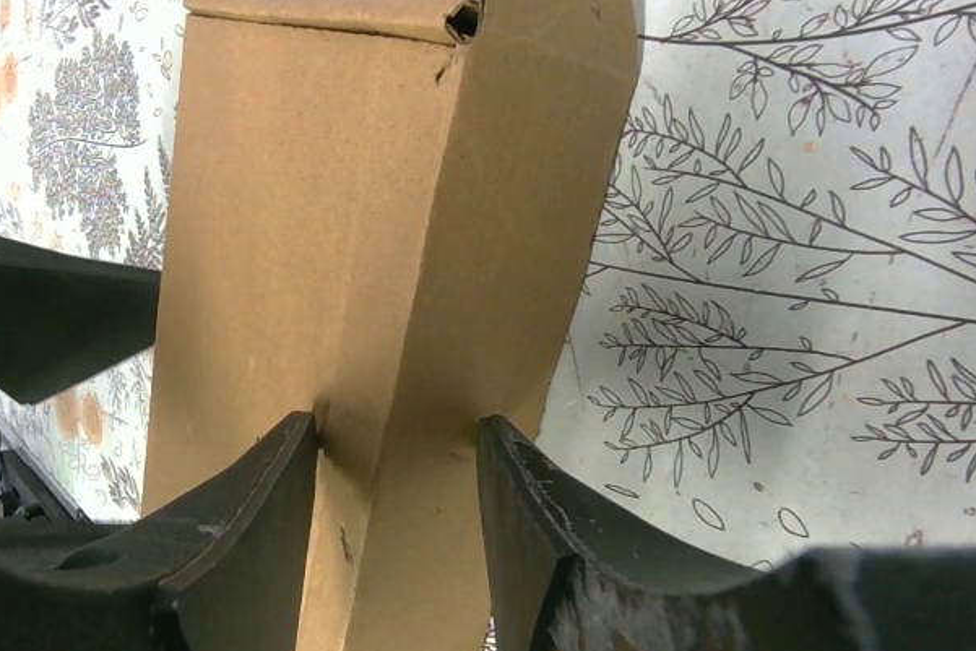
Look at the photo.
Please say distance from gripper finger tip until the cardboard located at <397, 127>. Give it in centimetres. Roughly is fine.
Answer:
6 centimetres
